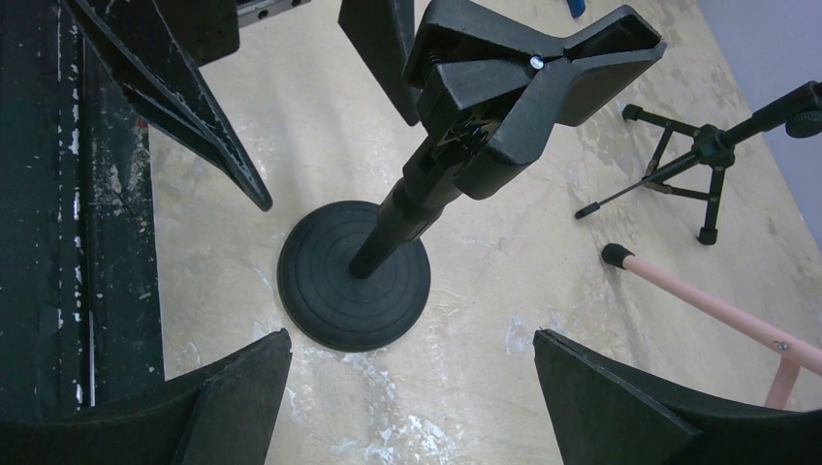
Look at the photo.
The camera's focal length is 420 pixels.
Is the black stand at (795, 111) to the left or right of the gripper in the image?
right
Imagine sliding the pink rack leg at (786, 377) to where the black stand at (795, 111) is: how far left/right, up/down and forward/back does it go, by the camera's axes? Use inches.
right 1.6 inches, then up 7.0 inches, then forward 1.6 inches
